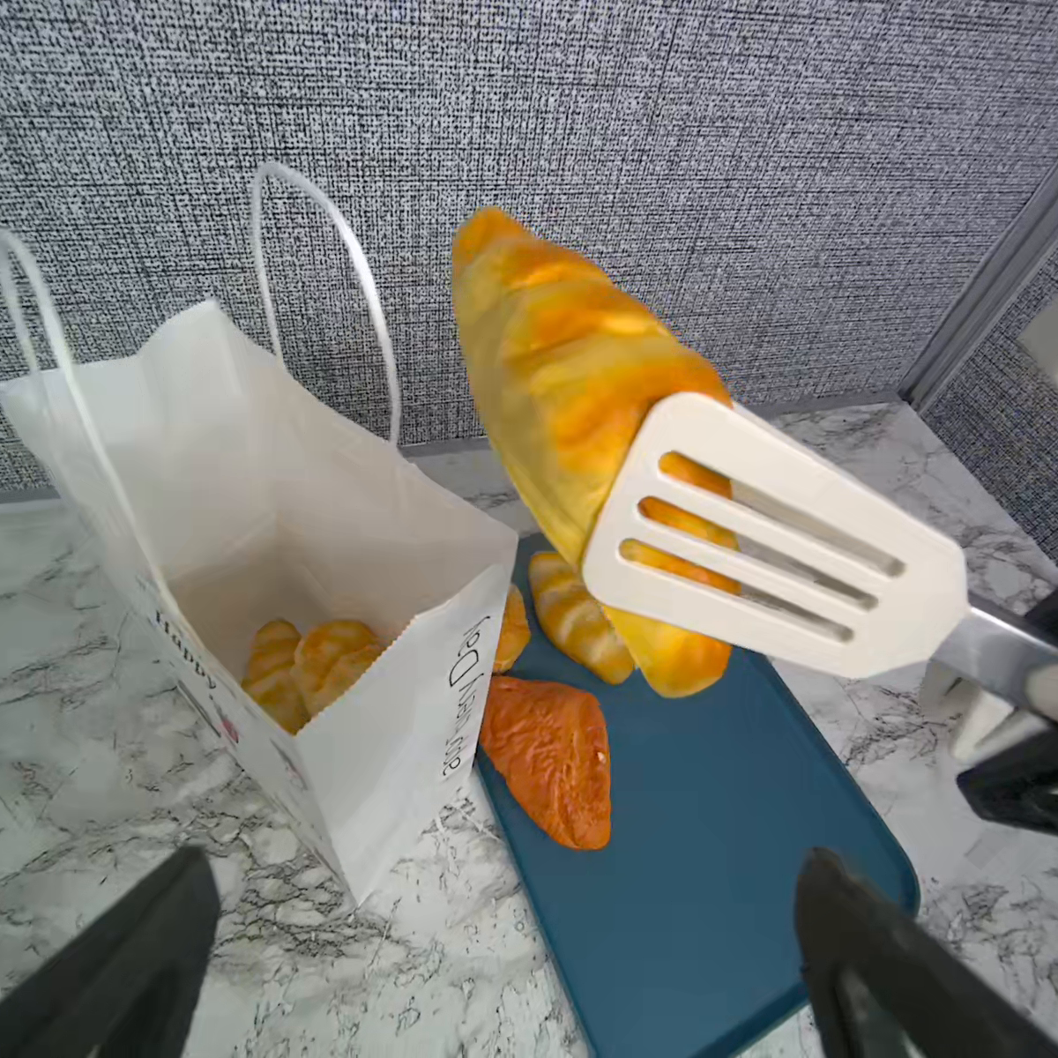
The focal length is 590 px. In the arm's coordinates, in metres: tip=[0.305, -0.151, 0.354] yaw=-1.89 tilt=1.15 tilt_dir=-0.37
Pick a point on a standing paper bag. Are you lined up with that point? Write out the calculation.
Standing paper bag: pixel (269, 477)
Spot straight below the gripper: (430, 1013)
Error right in the picture ≈ -0.128 m
Error up in the picture ≈ 0.261 m
Picture right, in the arm's axes = (cos(yaw), sin(yaw)) = (cos(-1.89), sin(-1.89)) = (-0.314, -0.949)
Picture up, in the arm's axes = (-sin(yaw), cos(yaw)) = (0.949, -0.314)
Move = error right × picture right + error up × picture up = -0.128 × (-0.314, -0.949) + 0.261 × (0.949, -0.314) = (0.288, 0.040) m
Target = tip + move = (0.305, -0.151) + (0.288, 0.040) = (0.593, -0.111) m
Length of the move = √(0.288² + 0.040²) = 0.291 m
Lined up (within 0.02 m)? 0.291 ≥ 0.02, so no
